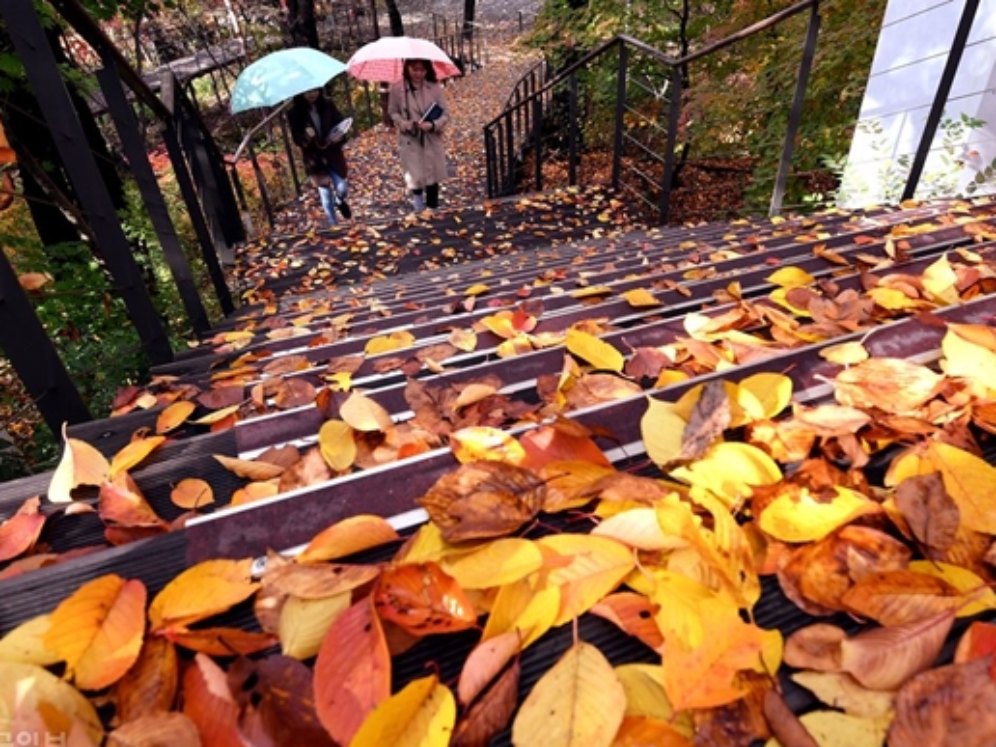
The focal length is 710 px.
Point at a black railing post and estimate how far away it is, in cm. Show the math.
Position in the image: (151, 192)
Edges: (101, 55), (201, 332)
Size in the image = sqrt((201 - 101)^2 + (332 - 55)^2) = 294 px
Actual size: about 119.8 cm
Distance from the camera = focal length * actual size / size in the image = 710 * 119.8 / 294 = 289.3 cm
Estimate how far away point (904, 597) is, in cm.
128.4
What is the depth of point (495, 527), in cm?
136.0
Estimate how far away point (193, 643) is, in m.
1.287
